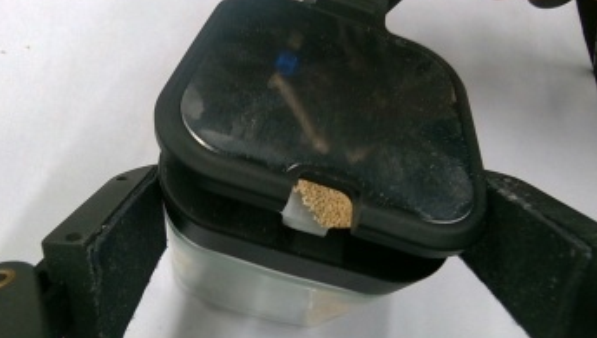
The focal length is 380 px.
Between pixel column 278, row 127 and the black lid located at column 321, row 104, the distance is 1.3 centimeters.
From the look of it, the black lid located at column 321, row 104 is 8.3 centimeters from the camera.
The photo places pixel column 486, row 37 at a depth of 28.8 centimeters.
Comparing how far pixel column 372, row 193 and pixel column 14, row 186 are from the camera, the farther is pixel column 14, row 186.
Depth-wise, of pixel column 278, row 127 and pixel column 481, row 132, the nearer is pixel column 278, row 127.
